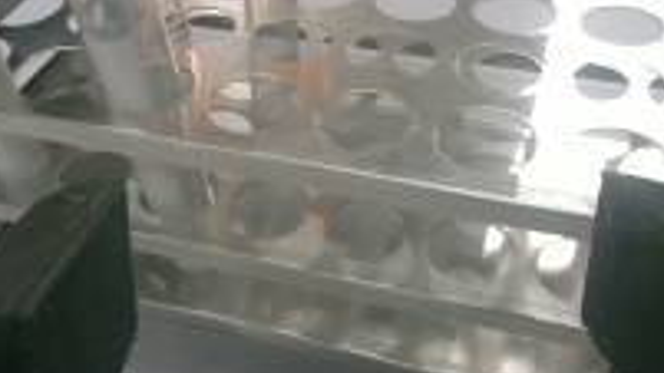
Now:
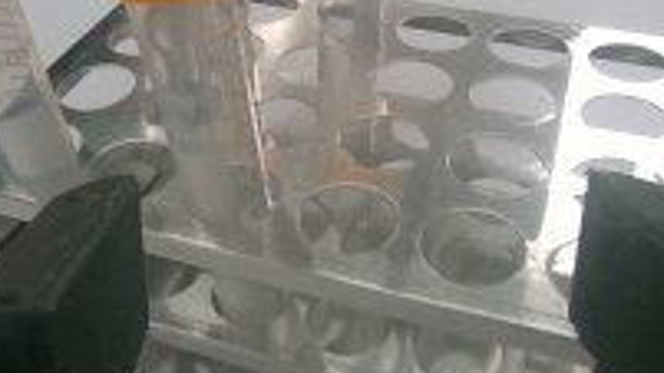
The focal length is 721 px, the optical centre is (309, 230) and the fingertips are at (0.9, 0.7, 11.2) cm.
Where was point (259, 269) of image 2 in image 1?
[174, 149]
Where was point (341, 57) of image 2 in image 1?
out of view
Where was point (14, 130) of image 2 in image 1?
out of view
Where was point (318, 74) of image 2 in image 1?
out of view
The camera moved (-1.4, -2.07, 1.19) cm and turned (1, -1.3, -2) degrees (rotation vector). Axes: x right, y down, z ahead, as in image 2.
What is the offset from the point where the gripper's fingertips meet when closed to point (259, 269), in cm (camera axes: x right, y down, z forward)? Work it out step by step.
In image 1: (174, 149)
Lens distortion: small
With the camera's turn undone = (174, 149) rotated by (-1, 1.3, 2) degrees = (194, 158)
Disparity in y = 158 - 269 = -111 px
Pixels from centre = 158 - 230 = -72 px
Depth = (focal length * move down - pixels from centre * move ahead) / disparity = (721 * (-2.07) - (-72) * 1.19) / (-111) = (-1492.47 - (-85.68)) / (-111) = -1406.79 / (-111) = 12.7 cm
Right of the camera = (x - centre x) * depth / focal length = (259 - 309) * 12.7 / 721 = -0.9 cm
Down from the camera = (y - centre y) * depth / focal length = (269 - 230) * 12.7 / 721 = 0.7 cm
From the fingertips = (right, down, depth) - fingertips = (-0.9, 0.7, 12.7) - (0.9, 0.7, 11.2) = (-1.8, 0.0, 1.5) cm
Between the fingers? maybe
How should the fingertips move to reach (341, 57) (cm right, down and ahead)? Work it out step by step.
In image 1: out of view, so can't triangulate
Depth ~ 17.2 cm
Right of the camera = (x - centre x) * depth / focal length = (341 - 309) * 17.2 / 721 = 0.8 cm
Down from the camera = (y - centre y) * depth / focal length = (57 - 230) * 17.2 / 721 = -4.1 cm
From the fingertips = (right, down, depth) - fingertips = (0.8, -4.1, 17.2) - (0.9, 0.7, 11.2) = (-0.1, -4.8, 6.0) cm
Between the fingers? no
